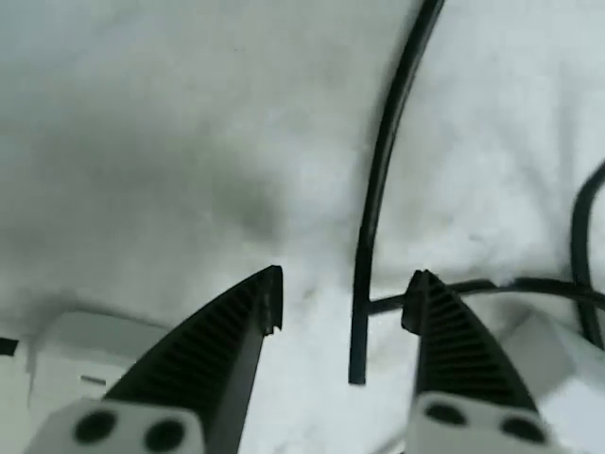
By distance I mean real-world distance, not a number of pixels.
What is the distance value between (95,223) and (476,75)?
128 mm

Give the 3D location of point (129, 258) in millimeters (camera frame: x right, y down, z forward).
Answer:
(-57, 13, 146)

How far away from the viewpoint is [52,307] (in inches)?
5.95

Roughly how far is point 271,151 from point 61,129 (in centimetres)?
6.4

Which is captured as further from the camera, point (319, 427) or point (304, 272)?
point (319, 427)

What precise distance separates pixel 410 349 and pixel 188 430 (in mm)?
107

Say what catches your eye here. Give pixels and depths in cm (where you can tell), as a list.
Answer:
- table (143,113): 13.1 cm
- white block (86,359): 14.6 cm
- black cable (383,161)

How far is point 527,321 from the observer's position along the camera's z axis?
160mm

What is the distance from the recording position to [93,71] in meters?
0.126

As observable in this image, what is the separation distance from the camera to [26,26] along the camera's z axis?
119 mm

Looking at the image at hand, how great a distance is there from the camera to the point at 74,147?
13.3cm

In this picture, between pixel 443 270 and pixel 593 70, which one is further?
pixel 443 270

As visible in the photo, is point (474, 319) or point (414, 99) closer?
point (474, 319)

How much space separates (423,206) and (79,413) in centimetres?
11.1

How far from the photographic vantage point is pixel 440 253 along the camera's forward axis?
147mm

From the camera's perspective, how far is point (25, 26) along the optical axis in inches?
4.71

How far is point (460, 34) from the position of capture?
0.125 m

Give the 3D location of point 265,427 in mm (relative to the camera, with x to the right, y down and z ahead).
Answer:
(-12, 80, 168)
